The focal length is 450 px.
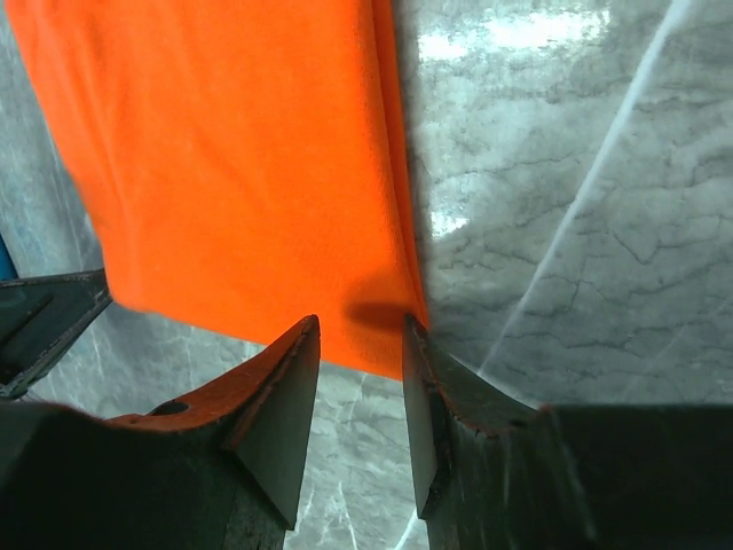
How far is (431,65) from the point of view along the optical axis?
118 millimetres

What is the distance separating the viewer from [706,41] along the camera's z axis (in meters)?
0.085

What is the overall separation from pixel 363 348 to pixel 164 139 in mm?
112

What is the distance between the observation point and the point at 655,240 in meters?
0.101

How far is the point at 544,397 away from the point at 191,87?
156 mm

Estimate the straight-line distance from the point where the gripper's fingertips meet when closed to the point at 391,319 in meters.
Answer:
0.011

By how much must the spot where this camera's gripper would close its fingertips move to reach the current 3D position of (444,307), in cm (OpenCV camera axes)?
(2.7, -0.7, -0.6)

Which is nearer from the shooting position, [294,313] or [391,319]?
[391,319]

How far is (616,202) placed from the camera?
0.103m

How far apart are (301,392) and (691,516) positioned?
101 millimetres

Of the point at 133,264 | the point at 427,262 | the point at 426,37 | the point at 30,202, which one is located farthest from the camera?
the point at 30,202

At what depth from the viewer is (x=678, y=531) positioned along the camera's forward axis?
0.029m

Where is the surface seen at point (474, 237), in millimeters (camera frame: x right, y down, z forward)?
(28, -10, 128)

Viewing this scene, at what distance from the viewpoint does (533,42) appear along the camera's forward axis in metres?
0.102

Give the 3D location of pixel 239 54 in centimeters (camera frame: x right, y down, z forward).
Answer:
(-4.3, -6.9, 14.0)

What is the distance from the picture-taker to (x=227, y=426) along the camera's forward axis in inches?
2.61

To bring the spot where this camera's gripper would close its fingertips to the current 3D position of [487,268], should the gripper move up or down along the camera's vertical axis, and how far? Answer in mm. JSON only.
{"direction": "up", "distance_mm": 20}

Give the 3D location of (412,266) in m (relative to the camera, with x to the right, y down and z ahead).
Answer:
(0.012, -0.002, 0.140)

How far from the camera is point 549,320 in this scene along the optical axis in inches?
4.87

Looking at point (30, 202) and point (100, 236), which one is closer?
point (100, 236)

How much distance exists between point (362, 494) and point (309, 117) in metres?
0.169

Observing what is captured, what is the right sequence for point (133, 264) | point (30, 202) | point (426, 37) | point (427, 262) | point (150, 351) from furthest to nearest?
point (30, 202) > point (150, 351) > point (133, 264) > point (427, 262) > point (426, 37)

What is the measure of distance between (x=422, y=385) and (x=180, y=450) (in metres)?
0.054

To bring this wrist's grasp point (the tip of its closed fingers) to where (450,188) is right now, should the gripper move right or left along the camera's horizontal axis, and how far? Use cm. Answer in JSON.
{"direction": "right", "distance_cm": 2.6}

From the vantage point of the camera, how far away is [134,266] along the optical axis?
0.215m

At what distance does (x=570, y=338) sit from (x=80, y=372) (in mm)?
450

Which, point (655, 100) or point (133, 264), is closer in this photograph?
point (655, 100)
